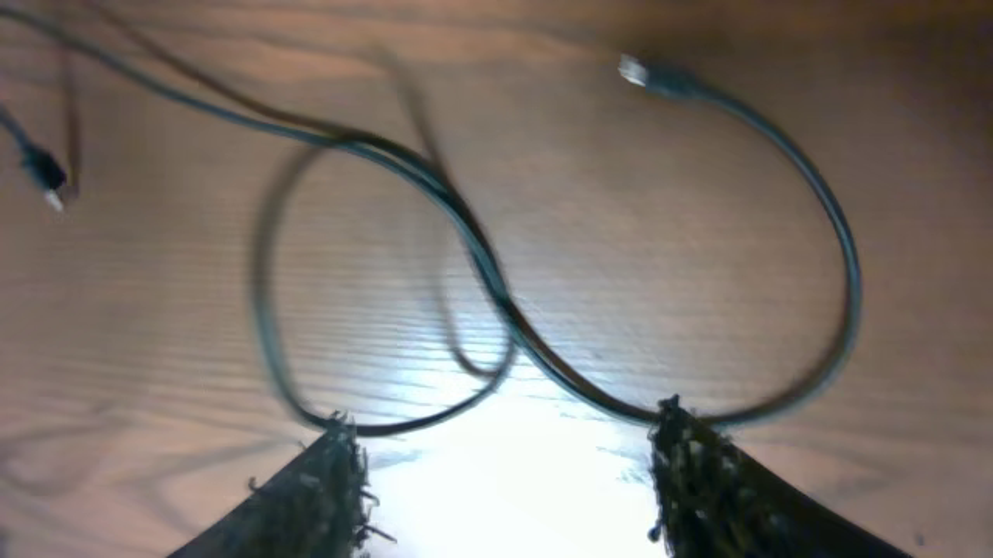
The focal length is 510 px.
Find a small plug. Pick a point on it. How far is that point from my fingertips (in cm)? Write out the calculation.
Where the fingertips would meet: at (490, 461), depth: about 9.5 cm
Small plug: at (667, 79), depth: about 20.4 cm
Forward = object depth - fingertip depth = 20.4 - 9.5 = 10.9 cm
Right of the fingertips: about 7.2 cm
Down from the fingertips: about -11.5 cm
Straight-line distance = sqrt(forward^2 + right^2 + down^2) = sqrt(10.9^2 + 7.2^2 + (-11.5)^2) = 17.4 cm
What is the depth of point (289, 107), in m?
0.235
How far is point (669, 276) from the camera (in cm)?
21.6
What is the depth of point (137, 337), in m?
0.270
